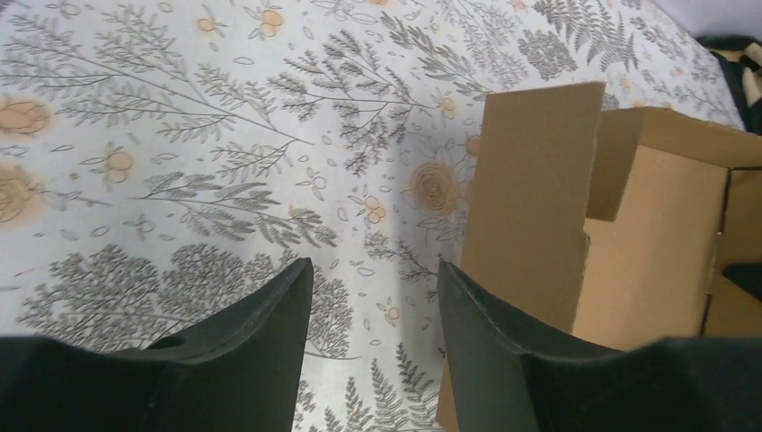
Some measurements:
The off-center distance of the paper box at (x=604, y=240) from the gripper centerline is 16.7 centimetres right.
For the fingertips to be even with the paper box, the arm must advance 9.1 centimetres.
